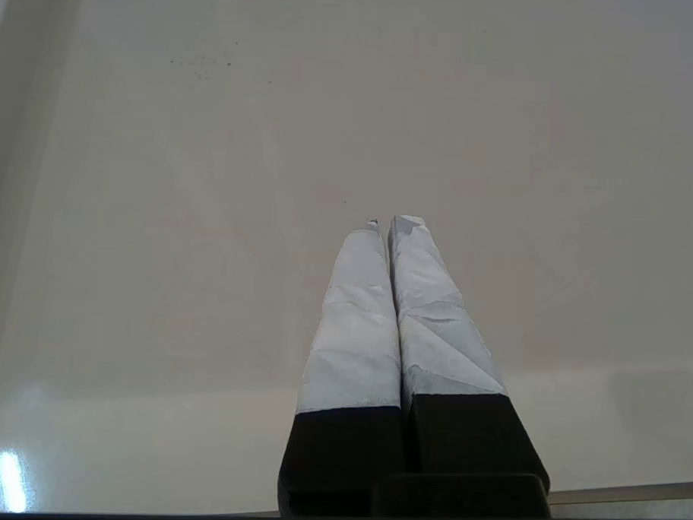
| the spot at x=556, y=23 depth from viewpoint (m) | 0.28 |
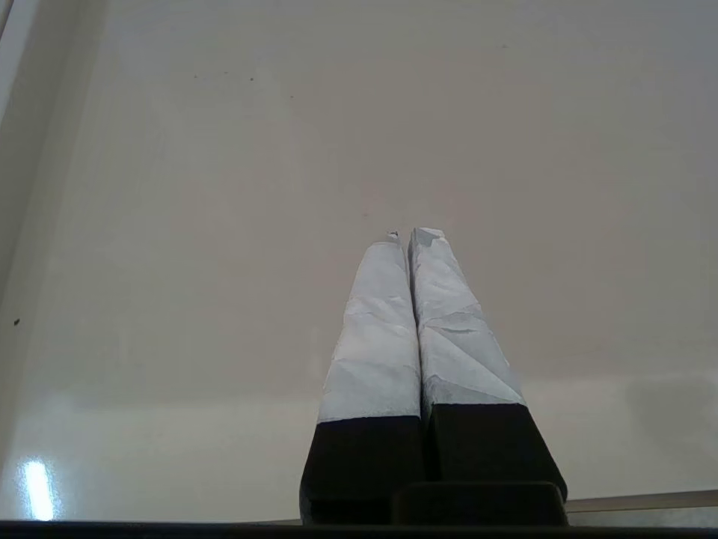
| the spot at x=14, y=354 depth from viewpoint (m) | 0.22 |
